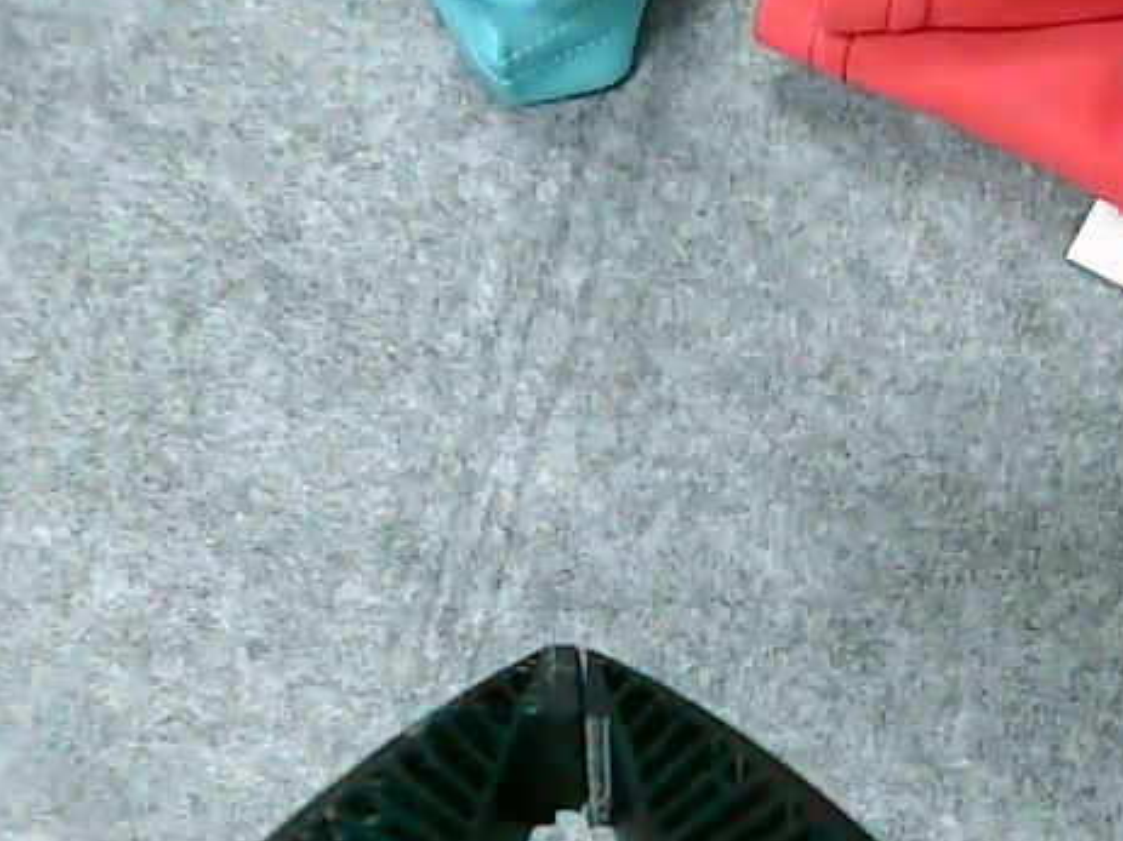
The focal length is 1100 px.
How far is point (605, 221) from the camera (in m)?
0.210
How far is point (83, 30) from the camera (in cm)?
21.8
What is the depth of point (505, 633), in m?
0.213
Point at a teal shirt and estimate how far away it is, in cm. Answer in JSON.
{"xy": [534, 6], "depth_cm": 18.1}
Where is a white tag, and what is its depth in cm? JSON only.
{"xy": [1119, 243], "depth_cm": 20.2}
